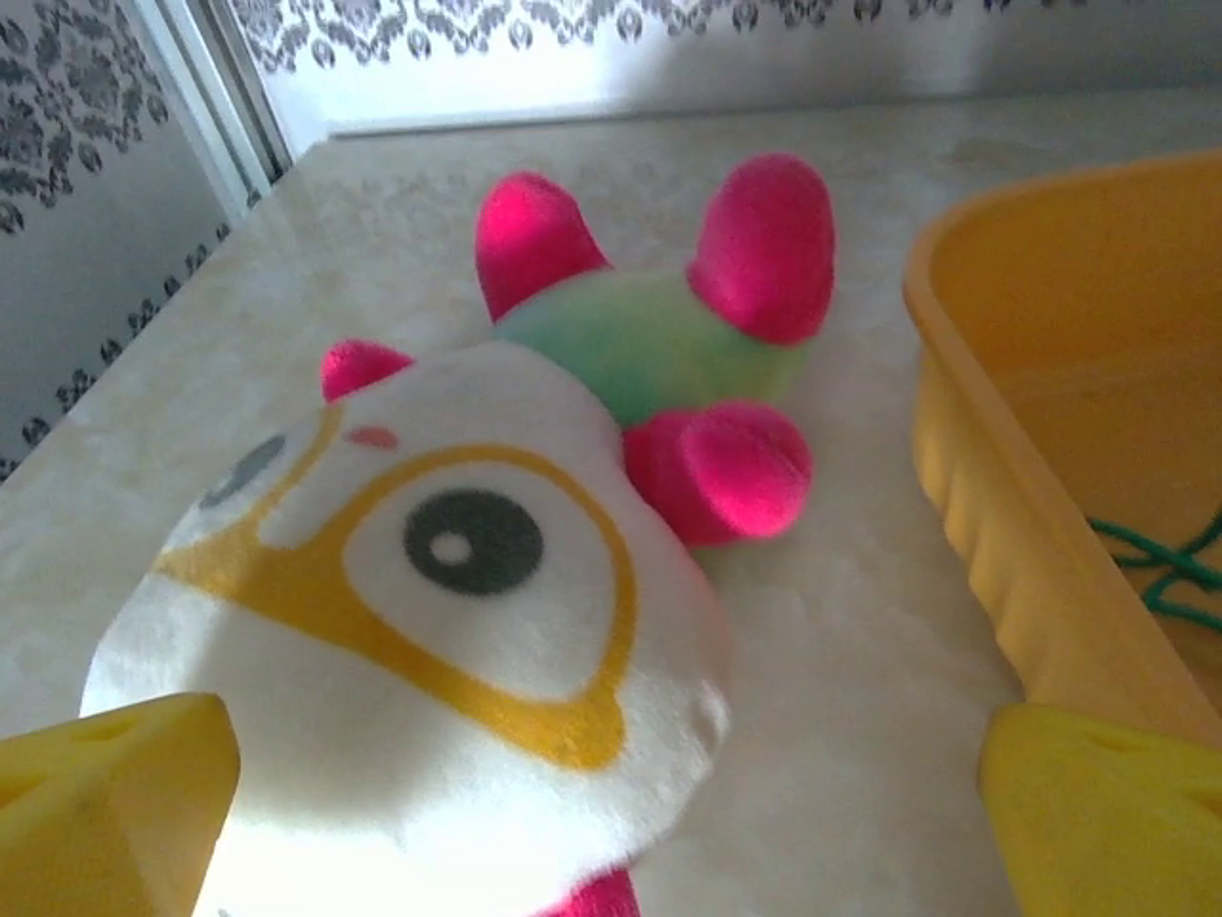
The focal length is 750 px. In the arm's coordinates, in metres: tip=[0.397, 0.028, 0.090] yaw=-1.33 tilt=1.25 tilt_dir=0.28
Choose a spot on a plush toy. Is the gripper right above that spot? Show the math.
Plush toy: pixel (459, 574)
Spot straight below the gripper: (618, 804)
Offset right in the picture ≈ -0.022 m
Offset up in the picture ≈ 0.027 m
Picture right, in the arm's axes = (cos(yaw), sin(yaw)) = (cos(-1.33), sin(-1.33)) = (0.238, -0.971)
Picture up, in the arm's axes = (-sin(yaw), cos(yaw)) = (0.971, 0.238)
Move = offset right * picture right + offset up * picture up = -0.022 * (0.238, -0.971) + 0.027 * (0.971, 0.238) = (0.021, 0.028) m
Target = tip + move = (0.397, 0.028) + (0.021, 0.028) = (0.418, 0.056) m
Length of the move = sqrt(0.021^2 + 0.028^2) = 0.035 m
Lined up (within 0.02 m)? 0.035 >= 0.02, so no
